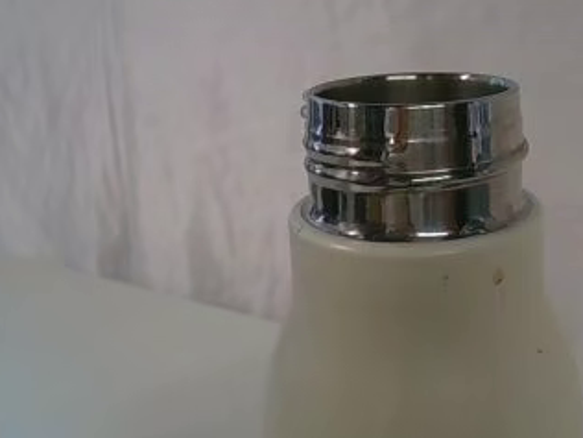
Q: Give the 3D distance separating the point at (417,414) and the point at (255,405).
A: About 42.2 cm, straight-line.
Q: Please verify whether the lens is less than 8 cm from the point at (417,414). Reply YES or NO.
A: NO.
Q: distance the point at (157,200) and the point at (80,78)
A: About 15.1 cm.
